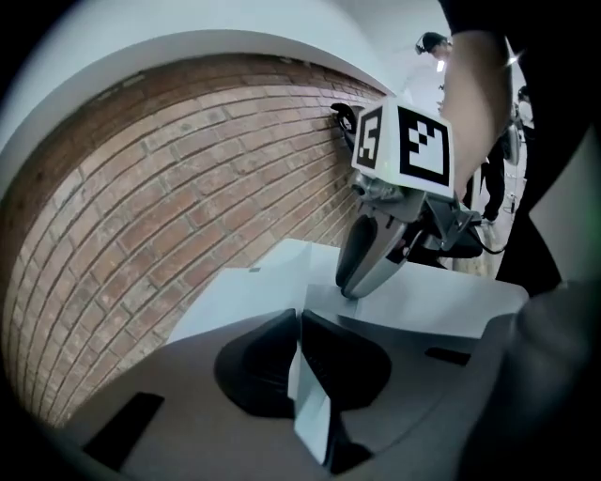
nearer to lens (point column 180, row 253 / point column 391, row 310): point column 391, row 310
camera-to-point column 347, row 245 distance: 181 millimeters
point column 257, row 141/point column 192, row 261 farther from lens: point column 257, row 141
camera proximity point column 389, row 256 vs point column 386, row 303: point column 389, row 256
